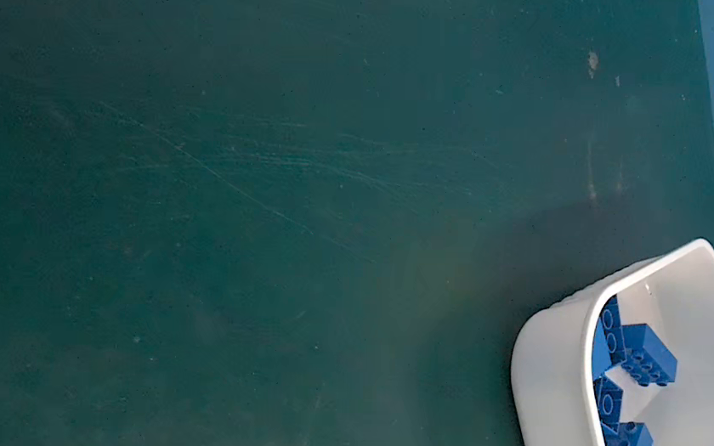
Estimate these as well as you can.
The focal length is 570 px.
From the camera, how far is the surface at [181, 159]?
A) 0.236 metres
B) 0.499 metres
A)
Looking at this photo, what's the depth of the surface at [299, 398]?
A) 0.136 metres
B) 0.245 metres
B)
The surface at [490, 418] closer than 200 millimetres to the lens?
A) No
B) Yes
A)
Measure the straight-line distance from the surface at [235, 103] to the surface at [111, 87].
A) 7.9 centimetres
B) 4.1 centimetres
B)
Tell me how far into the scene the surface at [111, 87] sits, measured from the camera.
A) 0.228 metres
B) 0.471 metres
A)
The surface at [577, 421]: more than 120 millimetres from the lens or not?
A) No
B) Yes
B)
